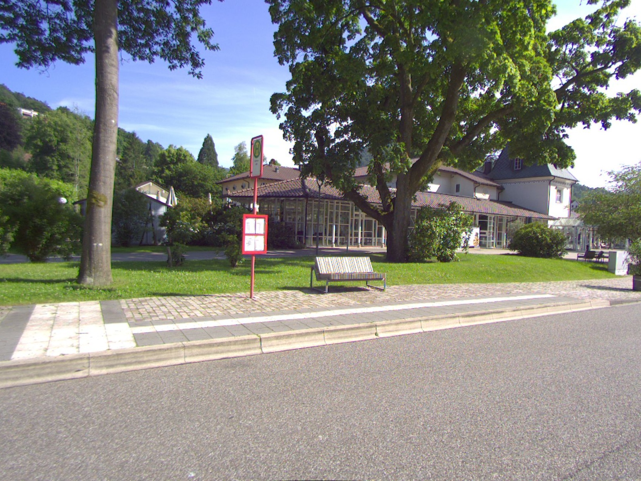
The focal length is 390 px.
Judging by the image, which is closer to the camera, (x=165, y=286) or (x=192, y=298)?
(x=192, y=298)

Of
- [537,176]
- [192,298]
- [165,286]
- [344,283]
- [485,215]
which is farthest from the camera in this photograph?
[537,176]

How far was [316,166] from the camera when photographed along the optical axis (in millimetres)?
15177

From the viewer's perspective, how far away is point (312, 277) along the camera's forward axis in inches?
415

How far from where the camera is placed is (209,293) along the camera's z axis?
306 inches

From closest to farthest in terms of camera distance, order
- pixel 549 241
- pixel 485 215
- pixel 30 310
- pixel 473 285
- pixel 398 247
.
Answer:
pixel 30 310, pixel 473 285, pixel 398 247, pixel 549 241, pixel 485 215

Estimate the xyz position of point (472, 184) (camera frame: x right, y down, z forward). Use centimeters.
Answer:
(1712, -600, 4457)

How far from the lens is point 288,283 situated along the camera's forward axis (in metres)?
9.44

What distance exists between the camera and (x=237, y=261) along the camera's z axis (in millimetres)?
13908

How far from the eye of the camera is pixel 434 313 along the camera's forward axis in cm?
721

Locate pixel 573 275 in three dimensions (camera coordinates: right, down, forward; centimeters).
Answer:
(1037, 137, 1622)

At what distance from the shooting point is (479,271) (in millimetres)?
14416

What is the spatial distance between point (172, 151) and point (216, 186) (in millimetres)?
10708

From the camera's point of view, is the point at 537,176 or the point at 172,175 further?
the point at 172,175

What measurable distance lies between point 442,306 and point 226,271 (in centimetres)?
579

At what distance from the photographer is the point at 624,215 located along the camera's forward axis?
76.7 feet

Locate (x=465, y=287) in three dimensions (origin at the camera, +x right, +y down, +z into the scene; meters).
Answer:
(3.89, 1.20, 10.60)

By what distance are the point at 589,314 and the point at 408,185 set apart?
991 centimetres

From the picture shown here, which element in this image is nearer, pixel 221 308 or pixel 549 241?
pixel 221 308

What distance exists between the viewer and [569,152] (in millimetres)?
21149

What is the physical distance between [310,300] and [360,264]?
7.94 feet

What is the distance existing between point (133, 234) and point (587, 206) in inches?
1064

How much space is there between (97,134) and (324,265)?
5.48 m
